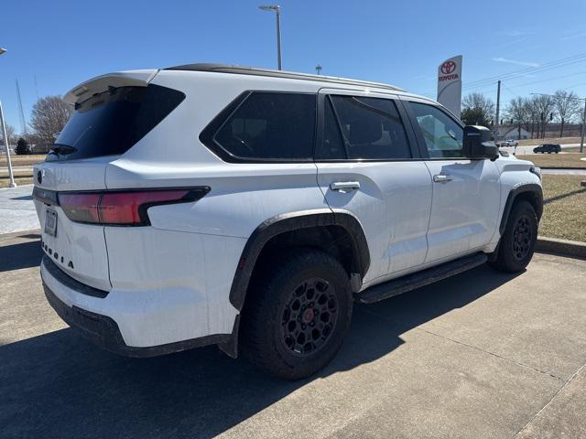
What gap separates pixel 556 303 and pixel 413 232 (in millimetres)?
1815

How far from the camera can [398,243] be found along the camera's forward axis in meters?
3.31

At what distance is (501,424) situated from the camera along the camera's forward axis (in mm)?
2371

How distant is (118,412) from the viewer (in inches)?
99.3

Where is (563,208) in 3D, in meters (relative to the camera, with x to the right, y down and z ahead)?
(5.05, -0.21, 7.93)

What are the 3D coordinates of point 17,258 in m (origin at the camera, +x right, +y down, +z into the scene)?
(-3.88, 0.55, 5.99)

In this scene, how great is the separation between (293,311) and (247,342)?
13.7 inches

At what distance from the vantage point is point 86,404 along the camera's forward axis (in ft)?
8.57

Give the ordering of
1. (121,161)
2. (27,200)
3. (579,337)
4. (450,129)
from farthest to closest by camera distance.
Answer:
(27,200) → (450,129) → (579,337) → (121,161)

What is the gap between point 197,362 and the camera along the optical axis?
3092 mm

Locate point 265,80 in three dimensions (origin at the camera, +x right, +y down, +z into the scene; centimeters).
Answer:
(-17, -88, 269)

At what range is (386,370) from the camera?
294cm

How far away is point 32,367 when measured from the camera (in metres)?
3.10

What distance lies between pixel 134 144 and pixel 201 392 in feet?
5.26

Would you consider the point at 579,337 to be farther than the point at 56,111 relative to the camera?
No

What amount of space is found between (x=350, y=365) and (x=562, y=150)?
71.4 meters

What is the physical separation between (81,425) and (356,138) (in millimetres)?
2528

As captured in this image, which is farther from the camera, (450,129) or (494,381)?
(450,129)

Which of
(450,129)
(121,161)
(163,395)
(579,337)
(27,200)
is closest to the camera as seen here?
(121,161)

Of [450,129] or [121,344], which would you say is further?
[450,129]

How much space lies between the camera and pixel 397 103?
3543mm

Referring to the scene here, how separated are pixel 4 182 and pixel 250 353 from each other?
67.8 feet

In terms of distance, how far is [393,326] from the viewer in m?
3.65
